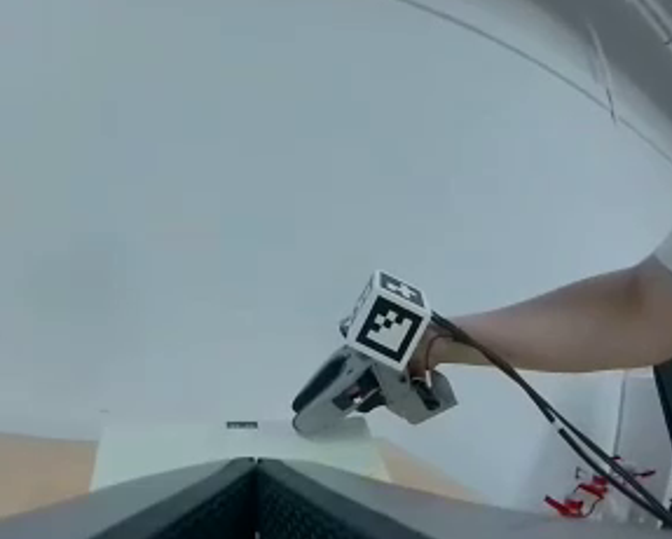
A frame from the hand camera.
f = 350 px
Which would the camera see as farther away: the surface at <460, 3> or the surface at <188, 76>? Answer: surface at <460, 3>
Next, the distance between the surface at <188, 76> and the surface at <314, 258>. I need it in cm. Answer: 57.2
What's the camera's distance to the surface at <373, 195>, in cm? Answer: 96.3
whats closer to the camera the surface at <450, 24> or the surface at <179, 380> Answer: surface at <179, 380>
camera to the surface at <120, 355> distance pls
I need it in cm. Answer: 65.0
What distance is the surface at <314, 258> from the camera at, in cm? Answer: 86.9
